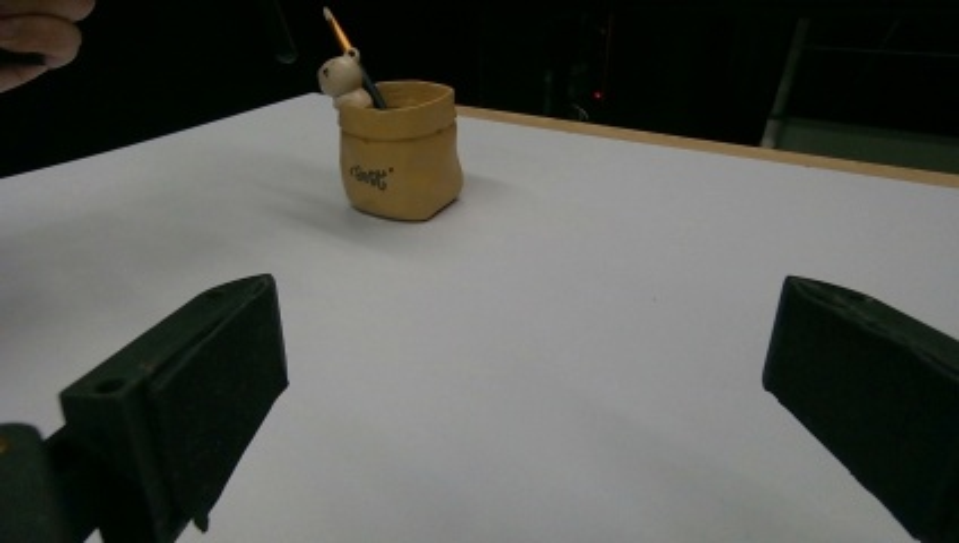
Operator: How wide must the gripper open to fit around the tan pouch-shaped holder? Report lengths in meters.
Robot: Best guess: 0.076 m.
